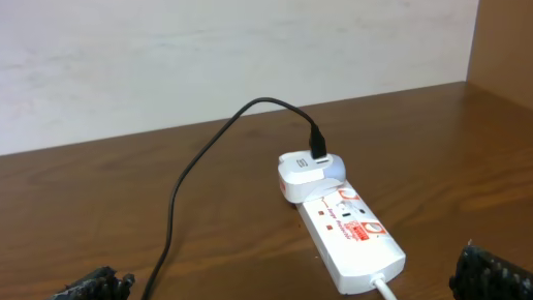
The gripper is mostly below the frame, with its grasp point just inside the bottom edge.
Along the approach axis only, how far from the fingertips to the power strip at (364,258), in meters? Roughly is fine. 0.16 m forward.
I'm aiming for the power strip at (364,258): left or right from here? Confirmed: right.
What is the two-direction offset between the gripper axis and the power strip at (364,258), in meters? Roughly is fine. You'd move 0.08 m right and 0.12 m down.
